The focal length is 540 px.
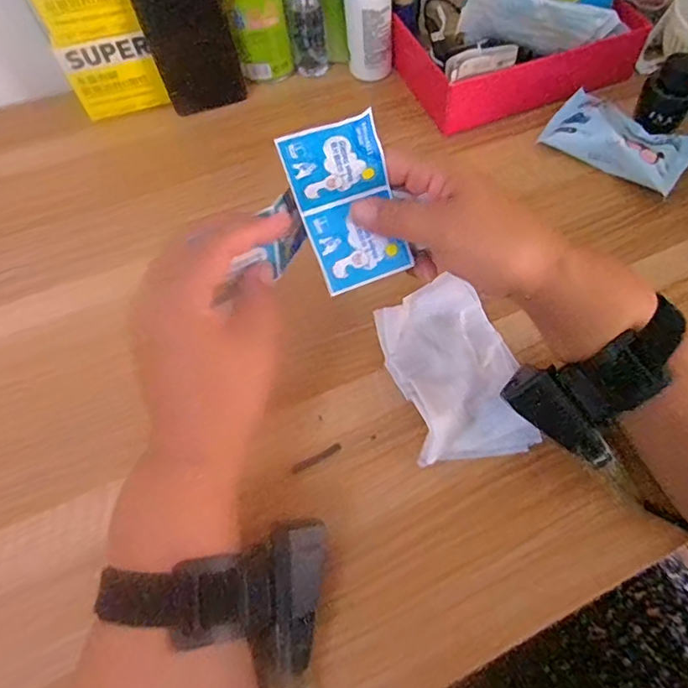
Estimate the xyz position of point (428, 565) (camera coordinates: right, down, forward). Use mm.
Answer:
(52, 129, 328)

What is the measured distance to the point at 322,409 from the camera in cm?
38.4

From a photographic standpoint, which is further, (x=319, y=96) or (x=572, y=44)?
(x=319, y=96)

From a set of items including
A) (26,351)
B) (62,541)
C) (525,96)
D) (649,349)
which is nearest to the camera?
(649,349)

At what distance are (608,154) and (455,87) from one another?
0.485 feet

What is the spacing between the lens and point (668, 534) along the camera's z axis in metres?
0.326

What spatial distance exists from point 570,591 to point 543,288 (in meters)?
0.185

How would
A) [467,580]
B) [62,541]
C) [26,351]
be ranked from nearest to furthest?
[467,580] < [62,541] < [26,351]

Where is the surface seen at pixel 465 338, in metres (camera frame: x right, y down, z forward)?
(0.091, -0.005, 0.391)

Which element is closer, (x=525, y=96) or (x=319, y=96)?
(x=525, y=96)

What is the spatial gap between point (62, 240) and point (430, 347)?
1.042 feet

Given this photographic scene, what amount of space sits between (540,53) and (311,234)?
338 millimetres

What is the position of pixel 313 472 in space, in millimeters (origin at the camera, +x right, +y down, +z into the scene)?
(-17, 81, 359)

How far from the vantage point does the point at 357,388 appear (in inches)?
15.34

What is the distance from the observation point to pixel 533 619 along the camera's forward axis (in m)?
0.323

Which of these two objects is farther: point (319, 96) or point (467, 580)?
point (319, 96)

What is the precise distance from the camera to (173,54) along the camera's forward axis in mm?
477

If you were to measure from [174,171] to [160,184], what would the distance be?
1.7 centimetres

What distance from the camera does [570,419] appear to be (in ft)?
1.040

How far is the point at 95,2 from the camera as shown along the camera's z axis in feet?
1.444

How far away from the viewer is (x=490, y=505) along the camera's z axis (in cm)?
34.2

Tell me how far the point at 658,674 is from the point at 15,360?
22.02 inches

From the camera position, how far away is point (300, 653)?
0.976 feet
